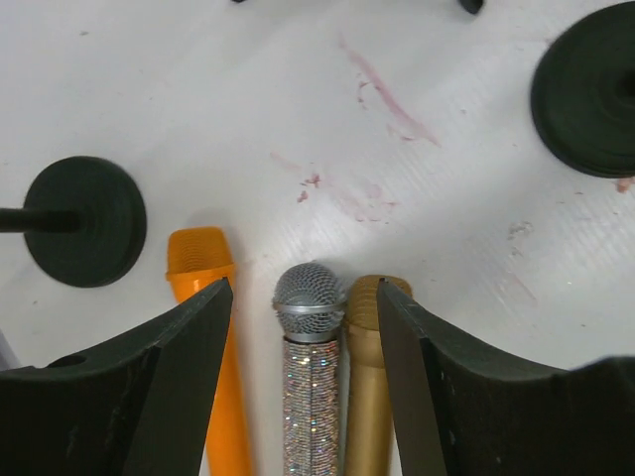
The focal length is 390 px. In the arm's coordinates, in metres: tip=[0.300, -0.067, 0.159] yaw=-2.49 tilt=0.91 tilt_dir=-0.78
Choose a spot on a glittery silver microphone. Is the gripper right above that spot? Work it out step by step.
Glittery silver microphone: pixel (310, 299)
Spot straight below the gripper: (347, 271)
Gap right in the image ≈ -0.019 m
Gap up in the image ≈ -0.016 m
Image right, in the arm's axes = (cos(yaw), sin(yaw)) = (cos(-2.49), sin(-2.49)) = (-0.795, -0.606)
Image up, in the arm's axes = (-sin(yaw), cos(yaw)) = (0.606, -0.795)
Move = gap right * image right + gap up * image up = -0.019 * (-0.795, -0.606) + (-0.016) * (0.606, -0.795) = (0.005, 0.024) m
New position = tip + move = (0.300, -0.067) + (0.005, 0.024) = (0.305, -0.043) m
Distance to move = sqrt(0.005^2 + 0.024^2) = 0.025 m
Lined up (within 0.02 m)? 0.025 >= 0.02, so no
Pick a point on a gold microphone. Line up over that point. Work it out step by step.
Gold microphone: pixel (369, 401)
Spot straight below the gripper: (347, 271)
Gap right in the image ≈ 0.018 m
Gap up in the image ≈ -0.083 m
Image right, in the arm's axes = (cos(yaw), sin(yaw)) = (cos(-2.49), sin(-2.49)) = (-0.795, -0.606)
Image up, in the arm's axes = (-sin(yaw), cos(yaw)) = (0.606, -0.795)
Move = gap right * image right + gap up * image up = 0.018 * (-0.795, -0.606) + (-0.083) * (0.606, -0.795) = (-0.065, 0.055) m
New position = tip + move = (0.300, -0.067) + (-0.065, 0.055) = (0.235, -0.012) m
Distance to move = sqrt((-0.065)^2 + 0.055^2) = 0.085 m
Lined up already (within 0.02 m)? 0.085 >= 0.02, so no
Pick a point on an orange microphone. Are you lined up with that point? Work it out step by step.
Orange microphone: pixel (199, 255)
Spot straight below the gripper: (347, 271)
Gap right in the image ≈ -0.098 m
Gap up in the image ≈ 0.013 m
Image right, in the arm's axes = (cos(yaw), sin(yaw)) = (cos(-2.49), sin(-2.49)) = (-0.795, -0.606)
Image up, in the arm's axes = (-sin(yaw), cos(yaw)) = (0.606, -0.795)
Move = gap right * image right + gap up * image up = -0.098 * (-0.795, -0.606) + 0.013 * (0.606, -0.795) = (0.086, 0.049) m
New position = tip + move = (0.300, -0.067) + (0.086, 0.049) = (0.386, -0.018) m
Distance to move = sqrt(0.086^2 + 0.049^2) = 0.099 m
Lined up (within 0.02 m)? 0.099 >= 0.02, so no
